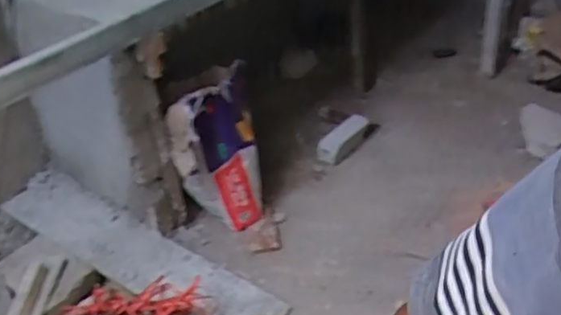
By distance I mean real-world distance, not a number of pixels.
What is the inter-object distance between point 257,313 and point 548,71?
1.448 meters

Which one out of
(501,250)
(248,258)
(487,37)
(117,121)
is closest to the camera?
(501,250)

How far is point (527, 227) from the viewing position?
0.967 ft

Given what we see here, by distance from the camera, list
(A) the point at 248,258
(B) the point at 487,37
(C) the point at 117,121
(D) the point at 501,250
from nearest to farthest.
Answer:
(D) the point at 501,250, (C) the point at 117,121, (A) the point at 248,258, (B) the point at 487,37

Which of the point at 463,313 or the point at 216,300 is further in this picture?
the point at 216,300

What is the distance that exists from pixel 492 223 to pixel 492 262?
21mm

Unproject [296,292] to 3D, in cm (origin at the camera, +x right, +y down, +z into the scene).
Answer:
(4.7, 40.2, 178.4)

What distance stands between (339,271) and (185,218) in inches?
20.74

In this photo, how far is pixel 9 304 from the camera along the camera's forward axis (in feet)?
5.657

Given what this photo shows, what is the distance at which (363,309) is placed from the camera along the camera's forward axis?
5.583 ft

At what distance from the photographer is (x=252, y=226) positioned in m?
1.965

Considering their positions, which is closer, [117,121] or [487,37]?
[117,121]

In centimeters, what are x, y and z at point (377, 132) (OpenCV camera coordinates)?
(37.0, -9.4, 230.7)

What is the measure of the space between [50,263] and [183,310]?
19.01 inches

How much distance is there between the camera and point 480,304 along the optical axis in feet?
1.079

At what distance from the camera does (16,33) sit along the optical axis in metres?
1.696

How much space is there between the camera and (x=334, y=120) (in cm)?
232.3

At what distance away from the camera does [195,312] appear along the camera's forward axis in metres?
1.624

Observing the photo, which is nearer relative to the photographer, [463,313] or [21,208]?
[463,313]

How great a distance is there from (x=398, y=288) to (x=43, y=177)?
122.6 centimetres

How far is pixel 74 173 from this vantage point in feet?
6.563

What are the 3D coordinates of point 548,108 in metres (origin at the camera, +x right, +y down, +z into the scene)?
(0.990, -0.183, 2.240)

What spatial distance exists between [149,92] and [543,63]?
1.515 meters
